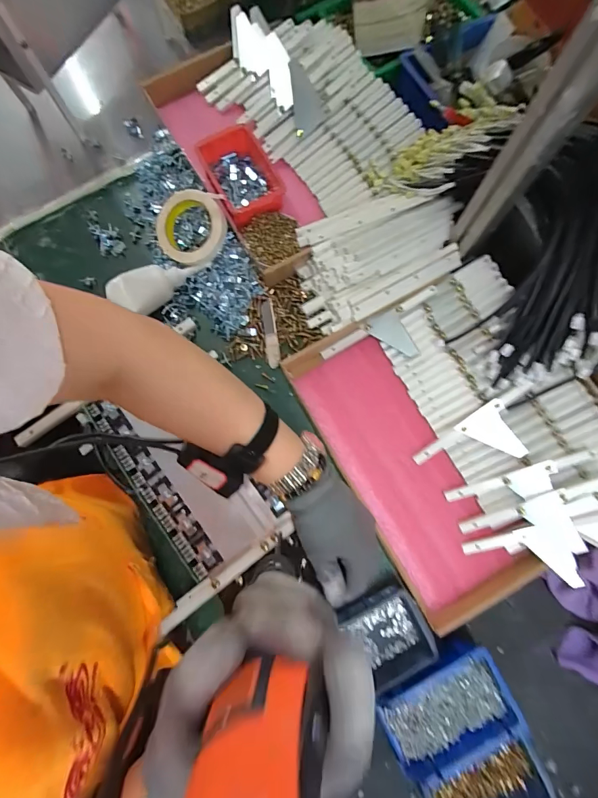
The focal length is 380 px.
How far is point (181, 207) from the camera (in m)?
0.573
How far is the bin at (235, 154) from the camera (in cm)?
61.9
